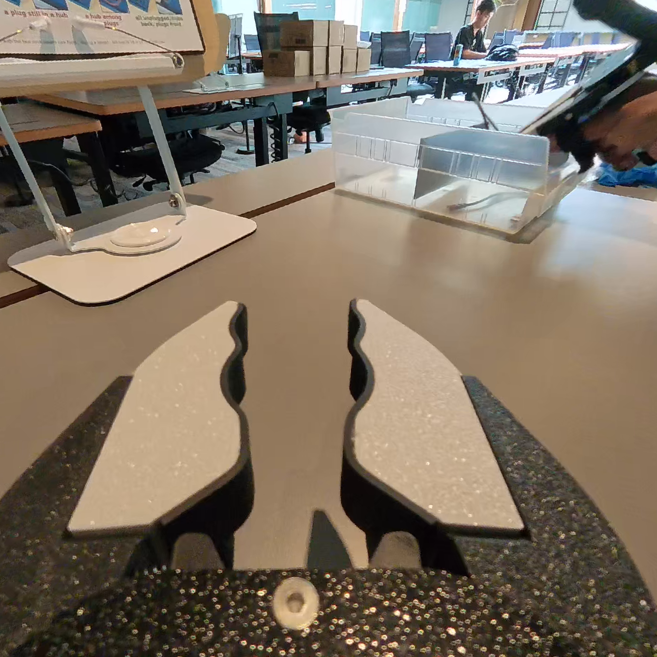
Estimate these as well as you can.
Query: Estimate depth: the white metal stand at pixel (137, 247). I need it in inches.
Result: 15.4 in.
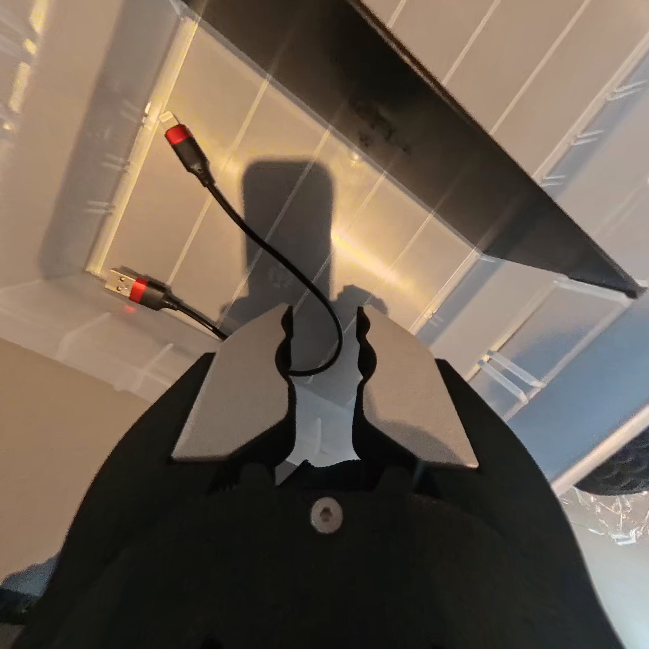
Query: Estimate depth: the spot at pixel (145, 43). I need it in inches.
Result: 4.3 in.
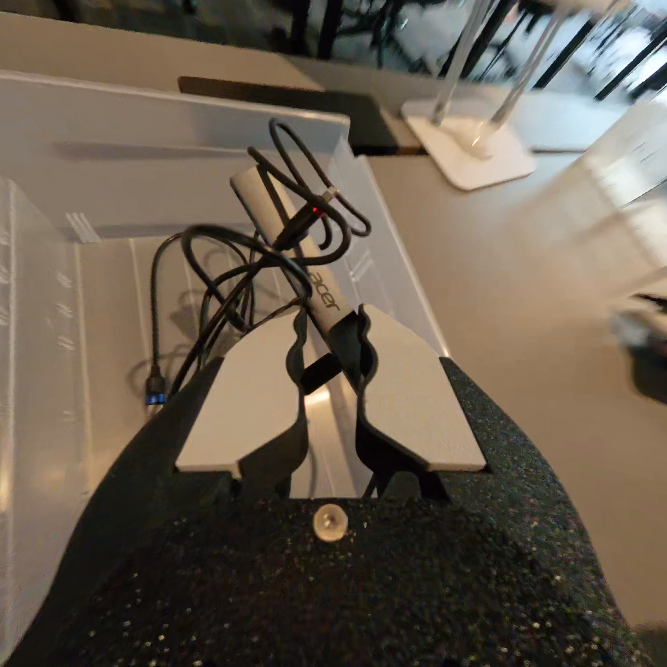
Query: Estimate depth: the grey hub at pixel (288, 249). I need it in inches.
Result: 4.9 in.
